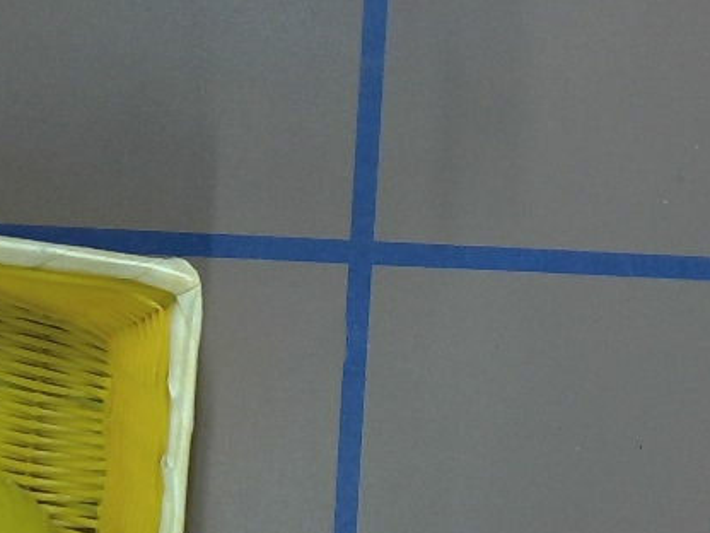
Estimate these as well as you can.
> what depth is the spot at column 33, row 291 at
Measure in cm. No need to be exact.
28 cm
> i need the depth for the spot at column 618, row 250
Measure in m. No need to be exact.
0.35 m
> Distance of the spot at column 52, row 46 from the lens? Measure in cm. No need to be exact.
32 cm
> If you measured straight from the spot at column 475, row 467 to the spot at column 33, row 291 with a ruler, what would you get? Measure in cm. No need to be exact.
20 cm
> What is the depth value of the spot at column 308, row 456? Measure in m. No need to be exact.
0.33 m
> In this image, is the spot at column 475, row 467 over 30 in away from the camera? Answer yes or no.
no
